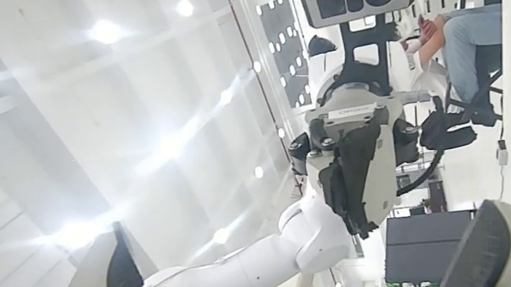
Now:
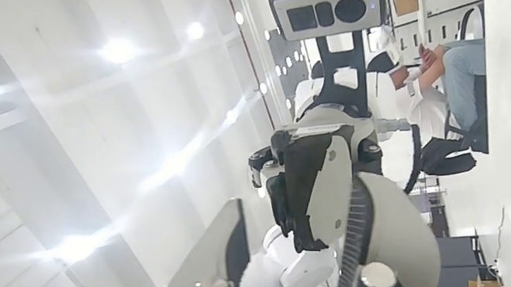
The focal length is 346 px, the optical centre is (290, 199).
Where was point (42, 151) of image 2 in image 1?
[36, 138]
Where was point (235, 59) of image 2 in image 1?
[227, 37]
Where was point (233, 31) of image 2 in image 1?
[224, 7]
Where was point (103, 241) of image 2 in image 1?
[103, 228]
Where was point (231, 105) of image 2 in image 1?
[225, 84]
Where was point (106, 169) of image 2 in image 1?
[102, 154]
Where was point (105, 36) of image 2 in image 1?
[93, 16]
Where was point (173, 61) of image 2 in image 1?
[164, 41]
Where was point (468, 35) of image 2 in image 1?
[469, 4]
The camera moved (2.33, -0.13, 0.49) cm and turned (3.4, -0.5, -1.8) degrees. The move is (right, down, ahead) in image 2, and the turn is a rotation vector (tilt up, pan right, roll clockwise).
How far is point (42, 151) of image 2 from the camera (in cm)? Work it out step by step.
Match in image 1: (36, 138)
Lens distortion: small
With the camera's turn undone = (36, 138) rotated by (-3.4, 0.5, 1.8) degrees = (45, 152)
Shift in x = 45 - 42 = 3 px, too small to triangulate
Estimated depth ≈ 418.9 cm
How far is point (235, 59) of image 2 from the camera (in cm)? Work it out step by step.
Match in image 1: (227, 37)
Lens distortion: small
With the camera's turn undone = (227, 37) rotated by (-3.4, 0.5, 1.8) degrees = (236, 60)
Shift in x = 236 - 235 = 1 px, too small to triangulate
Estimated depth ≈ 649.8 cm
